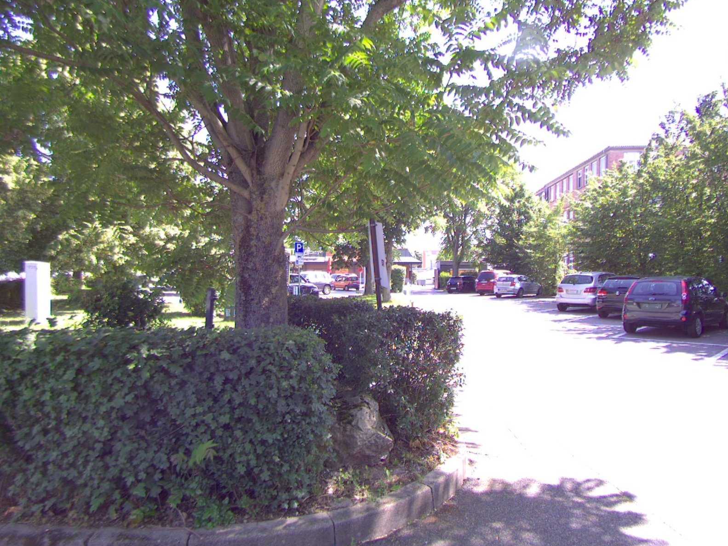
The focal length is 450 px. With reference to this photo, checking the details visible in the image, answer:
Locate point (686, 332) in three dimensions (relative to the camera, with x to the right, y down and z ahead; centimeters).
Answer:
(799, 142, 1148)

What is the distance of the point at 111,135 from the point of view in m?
4.27

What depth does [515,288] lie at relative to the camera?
29.2 meters

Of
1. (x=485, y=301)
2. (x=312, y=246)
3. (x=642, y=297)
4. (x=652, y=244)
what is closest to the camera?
(x=312, y=246)

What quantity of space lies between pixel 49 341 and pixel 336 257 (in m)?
14.2

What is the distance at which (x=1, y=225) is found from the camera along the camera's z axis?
14.1m

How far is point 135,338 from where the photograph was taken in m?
4.32

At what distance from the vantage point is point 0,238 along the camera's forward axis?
47.6 ft

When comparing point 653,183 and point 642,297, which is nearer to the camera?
point 642,297

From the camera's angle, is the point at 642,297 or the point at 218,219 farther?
the point at 642,297

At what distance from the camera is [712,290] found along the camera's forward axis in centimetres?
1270

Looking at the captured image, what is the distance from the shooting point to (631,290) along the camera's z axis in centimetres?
1210

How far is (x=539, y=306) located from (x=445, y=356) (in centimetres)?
1234

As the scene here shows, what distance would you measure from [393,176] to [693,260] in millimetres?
16157

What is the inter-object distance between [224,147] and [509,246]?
36.1 m

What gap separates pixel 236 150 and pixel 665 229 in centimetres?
1798

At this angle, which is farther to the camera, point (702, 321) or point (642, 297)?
point (702, 321)

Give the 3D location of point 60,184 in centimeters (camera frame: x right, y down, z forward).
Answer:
(-319, -89, 465)

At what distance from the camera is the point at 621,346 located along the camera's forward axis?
965 centimetres

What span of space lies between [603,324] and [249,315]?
1185 centimetres

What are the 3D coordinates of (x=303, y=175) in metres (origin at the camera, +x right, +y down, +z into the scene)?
(-0.94, -1.45, 6.98)

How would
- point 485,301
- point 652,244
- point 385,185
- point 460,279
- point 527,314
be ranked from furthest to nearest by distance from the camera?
point 460,279 > point 485,301 > point 652,244 > point 527,314 > point 385,185

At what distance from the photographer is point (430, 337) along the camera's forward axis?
3839 mm
